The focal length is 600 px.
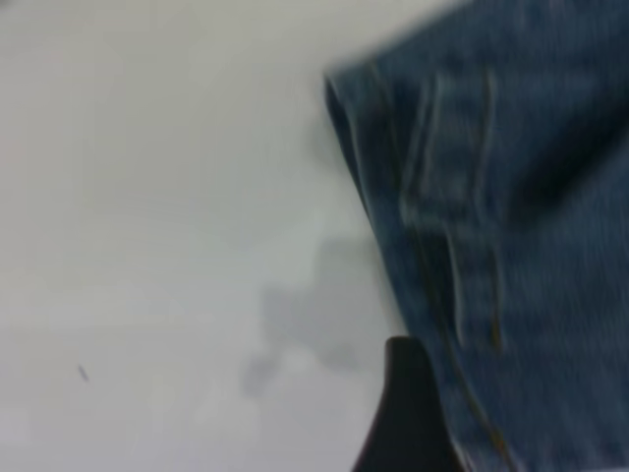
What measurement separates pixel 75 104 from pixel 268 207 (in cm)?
9.0

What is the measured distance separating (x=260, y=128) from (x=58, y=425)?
0.141m

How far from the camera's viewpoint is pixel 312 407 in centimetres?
21.7

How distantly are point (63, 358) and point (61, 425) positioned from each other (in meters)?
0.026

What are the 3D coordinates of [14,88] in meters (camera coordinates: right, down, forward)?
(-0.122, -0.062, 0.241)

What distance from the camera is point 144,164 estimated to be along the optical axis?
23.4cm

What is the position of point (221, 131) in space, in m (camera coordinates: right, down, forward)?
(-0.038, -0.042, 0.228)

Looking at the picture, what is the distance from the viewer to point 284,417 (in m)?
0.219

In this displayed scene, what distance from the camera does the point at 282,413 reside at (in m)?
0.219

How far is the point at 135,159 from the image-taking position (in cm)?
23.5

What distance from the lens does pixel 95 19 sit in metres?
0.243

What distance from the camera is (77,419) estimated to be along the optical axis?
0.766 feet

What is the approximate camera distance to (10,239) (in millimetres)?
240

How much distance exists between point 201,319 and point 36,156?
0.303 feet

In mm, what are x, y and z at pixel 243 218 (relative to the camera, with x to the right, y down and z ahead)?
(-29, -9, 227)

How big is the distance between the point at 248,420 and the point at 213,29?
0.484 ft

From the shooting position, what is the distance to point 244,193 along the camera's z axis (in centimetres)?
22.6

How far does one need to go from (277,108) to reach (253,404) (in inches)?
4.33
